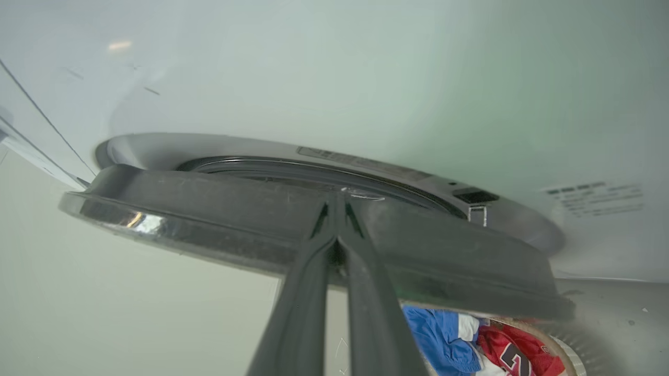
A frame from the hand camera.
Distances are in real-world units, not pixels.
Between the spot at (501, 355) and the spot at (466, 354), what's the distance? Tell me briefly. Just about 0.060 m.
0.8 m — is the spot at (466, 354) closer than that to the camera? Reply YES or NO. YES
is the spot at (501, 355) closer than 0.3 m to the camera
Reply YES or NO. NO
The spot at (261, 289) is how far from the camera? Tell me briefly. Maybe 0.510 m.
